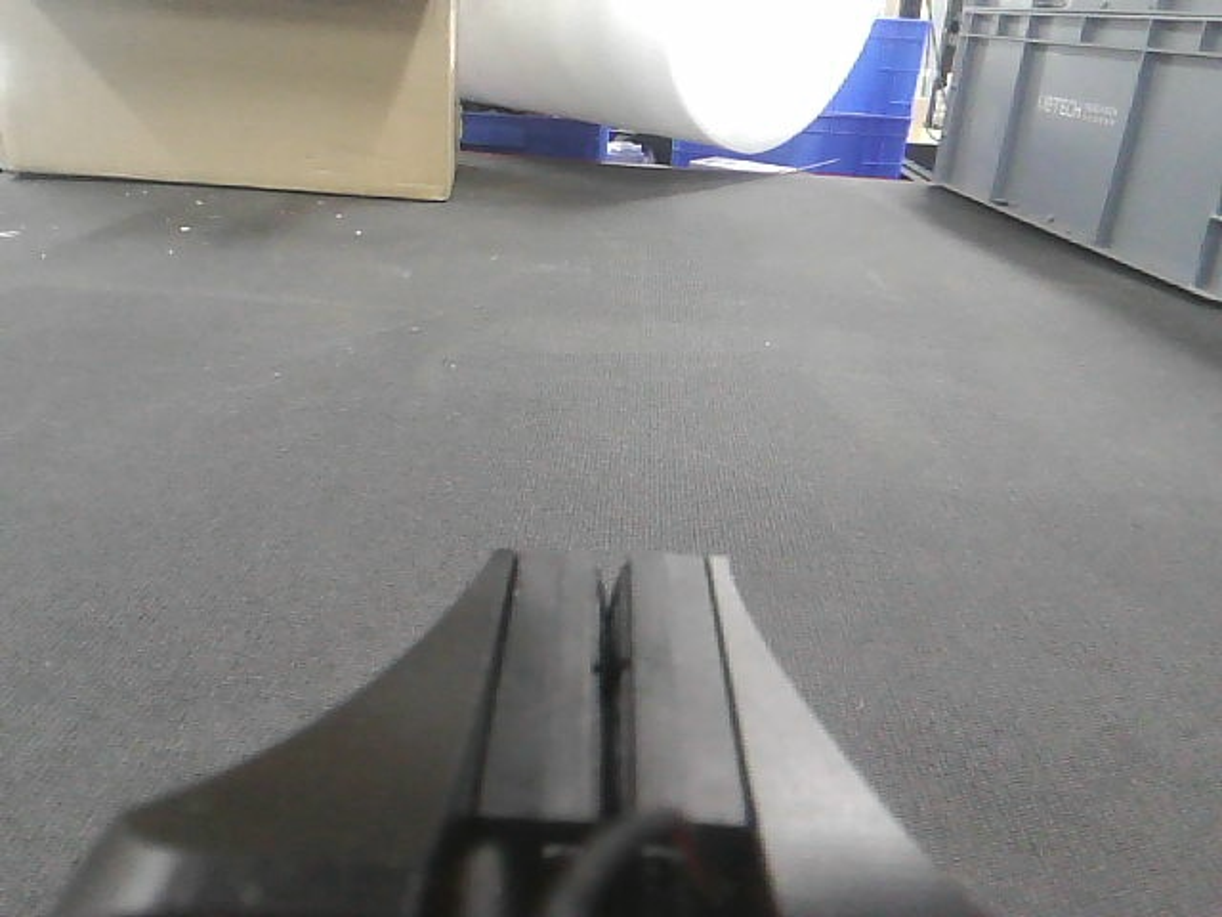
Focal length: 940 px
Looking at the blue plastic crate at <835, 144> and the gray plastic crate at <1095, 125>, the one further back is the blue plastic crate.
